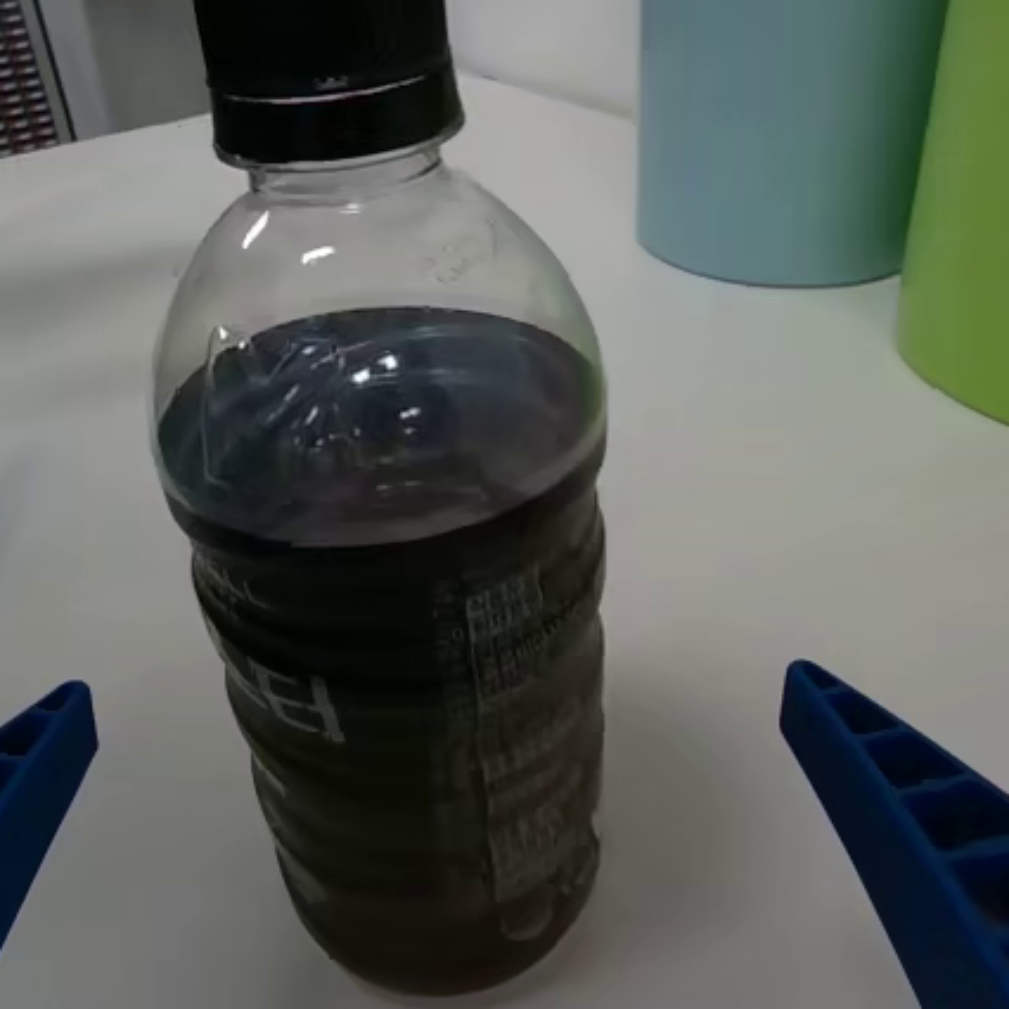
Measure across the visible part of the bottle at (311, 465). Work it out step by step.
Real size: about 6.1 cm
Endpoints: (157, 465), (598, 465)
Size in the image = 598 - 157 = 441 px
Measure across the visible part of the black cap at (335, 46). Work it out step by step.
Real size: about 2.9 cm
Endpoints: (206, 66), (447, 30)
Size in the image = sqrt((447 - 206)^2 + (66 - 30)^2) = 244 px
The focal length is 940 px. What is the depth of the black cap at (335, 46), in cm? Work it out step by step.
Distance from the camera = focal length * real size / size in the image = 940 * 2.9 / 244 = 11.2 cm
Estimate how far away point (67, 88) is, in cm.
286.6
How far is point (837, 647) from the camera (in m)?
0.248
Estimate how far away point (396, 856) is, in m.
0.153
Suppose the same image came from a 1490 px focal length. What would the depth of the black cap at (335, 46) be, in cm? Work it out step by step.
Distance from the camera = focal length * real size / size in the image = 1490 * 2.9 / 244 = 17.7 cm
